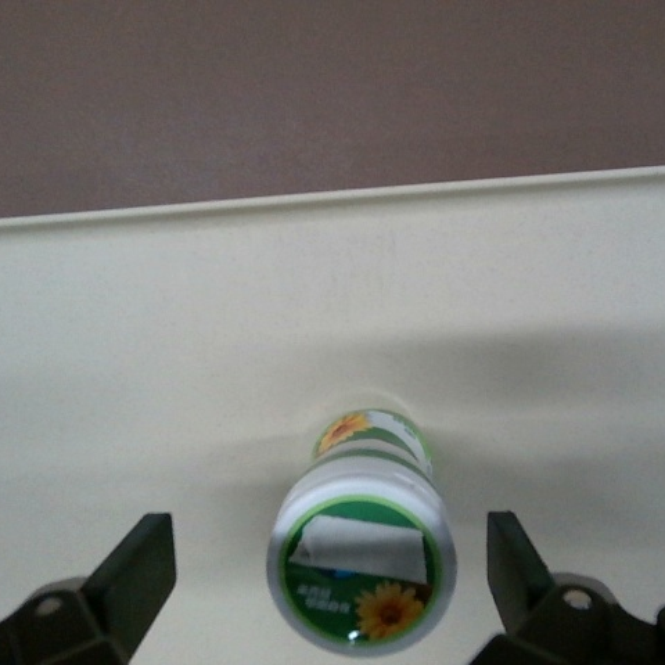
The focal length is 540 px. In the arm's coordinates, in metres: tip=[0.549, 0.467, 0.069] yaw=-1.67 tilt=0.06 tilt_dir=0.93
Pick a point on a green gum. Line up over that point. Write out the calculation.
Green gum: at (362, 553)
Spot straight below the gripper: (333, 516)
Offset right in the picture: about 0.010 m
Offset up in the picture: about -0.006 m
Picture right, in the arm's axes = (cos(yaw), sin(yaw)) = (cos(-1.67), sin(-1.67)) = (-0.099, -0.995)
Picture up, in the arm's axes = (-sin(yaw), cos(yaw)) = (0.995, -0.099)
Move = offset right * picture right + offset up * picture up = 0.010 * (-0.099, -0.995) + (-0.006) * (0.995, -0.099) = (-0.007, -0.009) m
New position = tip + move = (0.549, 0.467) + (-0.007, -0.009) = (0.542, 0.458) m
Distance to move = sqrt((-0.007)^2 + (-0.009)^2) = 0.011 m
Already lined up (within 0.02 m)? 0.011 < 0.02, so yes
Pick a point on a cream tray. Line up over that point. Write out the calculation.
Cream tray: at (125, 347)
Spot straight below the gripper: (333, 516)
Offset right in the picture: about -0.099 m
Offset up in the picture: about 0.042 m
Picture right, in the arm's axes = (cos(yaw), sin(yaw)) = (cos(-1.67), sin(-1.67)) = (-0.099, -0.995)
Picture up, in the arm's axes = (-sin(yaw), cos(yaw)) = (0.995, -0.099)
Move = offset right * picture right + offset up * picture up = -0.099 * (-0.099, -0.995) + 0.042 * (0.995, -0.099) = (0.052, 0.094) m
New position = tip + move = (0.549, 0.467) + (0.052, 0.094) = (0.601, 0.561) m
Distance to move = sqrt(0.052^2 + 0.094^2) = 0.107 m
Already lined up (within 0.02 m)? 0.107 >= 0.02, so no
